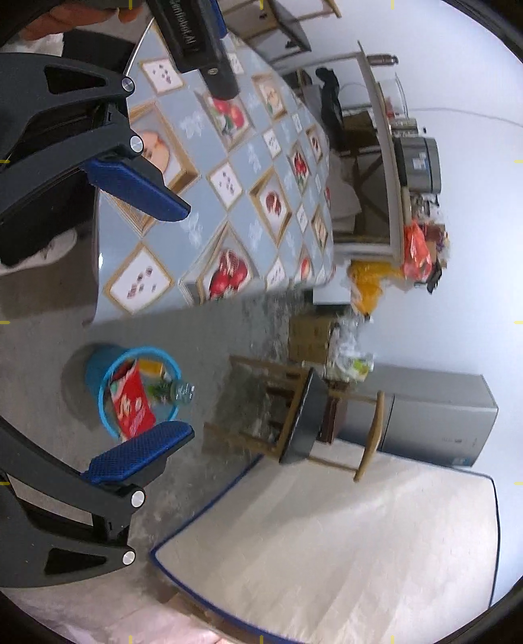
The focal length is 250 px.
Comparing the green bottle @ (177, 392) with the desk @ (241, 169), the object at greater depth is the green bottle.
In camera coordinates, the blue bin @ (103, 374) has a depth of 0.488 meters.
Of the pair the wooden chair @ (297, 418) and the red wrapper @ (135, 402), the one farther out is the wooden chair.
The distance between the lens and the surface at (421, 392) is 1.479 meters.
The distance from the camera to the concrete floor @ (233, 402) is 1.195 meters.
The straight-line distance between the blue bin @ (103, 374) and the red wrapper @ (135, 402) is 0.107 meters.
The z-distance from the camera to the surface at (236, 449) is 1.247 meters.
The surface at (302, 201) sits 0.570 meters from the camera.
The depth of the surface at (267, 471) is 1.343 meters.
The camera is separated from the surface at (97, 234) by 0.185 meters.
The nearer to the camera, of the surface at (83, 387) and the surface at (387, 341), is the surface at (83, 387).
